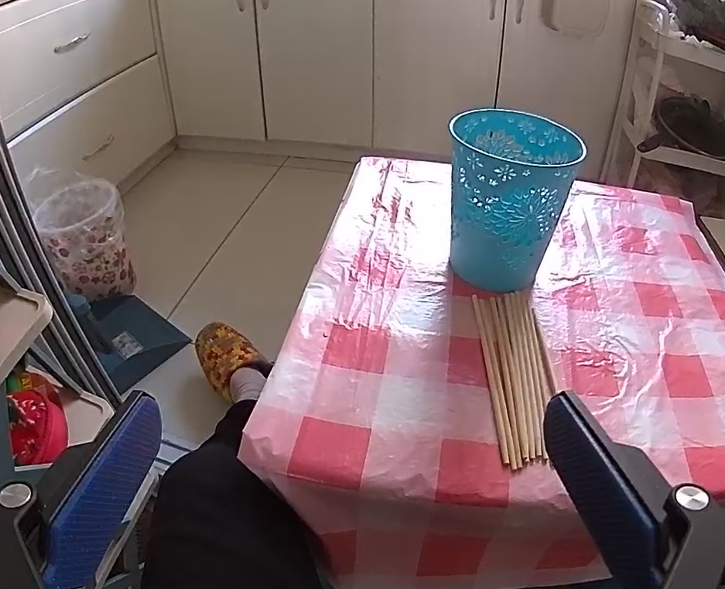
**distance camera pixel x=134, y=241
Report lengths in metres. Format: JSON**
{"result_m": 1.26}

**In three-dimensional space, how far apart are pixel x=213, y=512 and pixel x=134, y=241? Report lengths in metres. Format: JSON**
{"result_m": 1.13}

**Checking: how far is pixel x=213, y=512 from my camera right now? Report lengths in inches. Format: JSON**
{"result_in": 13}

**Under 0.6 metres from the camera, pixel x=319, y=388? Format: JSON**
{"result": true}

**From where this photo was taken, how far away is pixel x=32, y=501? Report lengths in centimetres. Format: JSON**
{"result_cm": 6}

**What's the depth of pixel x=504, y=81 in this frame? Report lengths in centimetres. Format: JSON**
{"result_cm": 123}

